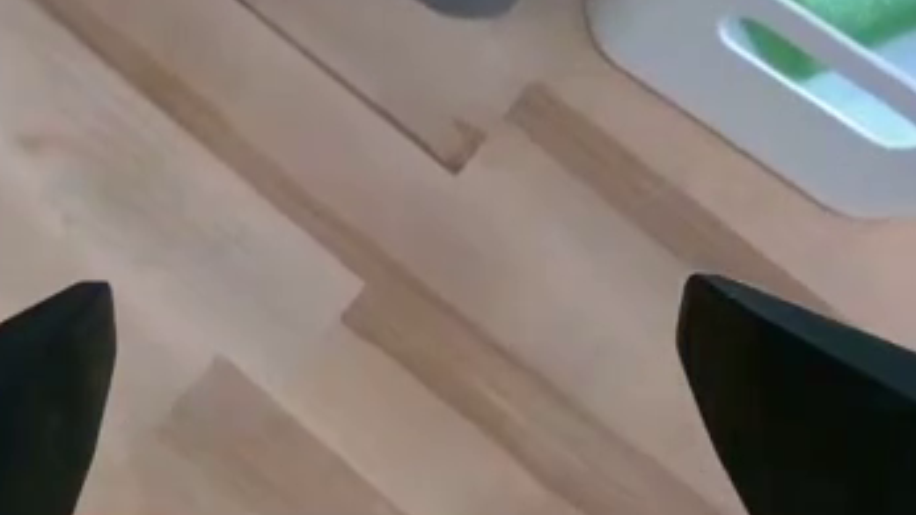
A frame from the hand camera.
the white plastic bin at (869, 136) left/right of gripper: Right.
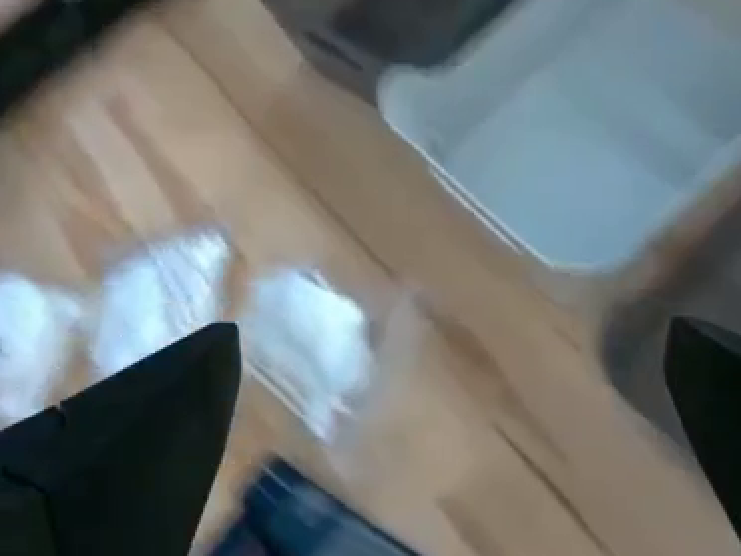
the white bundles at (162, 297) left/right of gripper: Left.
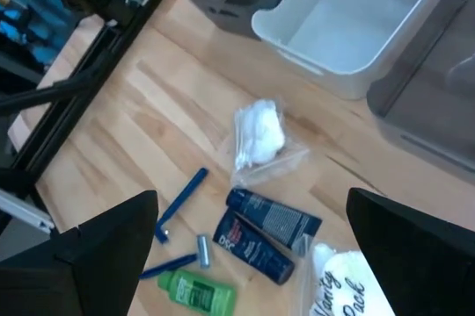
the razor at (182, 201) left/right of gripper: Left.
